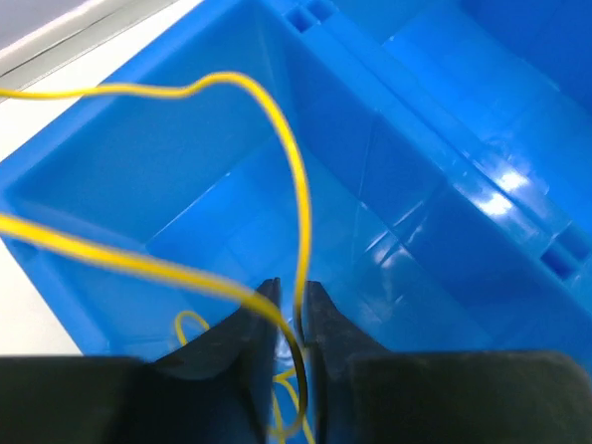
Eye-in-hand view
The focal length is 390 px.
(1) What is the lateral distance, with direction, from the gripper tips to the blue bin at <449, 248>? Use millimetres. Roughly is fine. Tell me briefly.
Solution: About 73 millimetres to the right.
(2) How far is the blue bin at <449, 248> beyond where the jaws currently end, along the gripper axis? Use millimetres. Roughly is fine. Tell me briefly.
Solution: 33 millimetres from the fingertips.
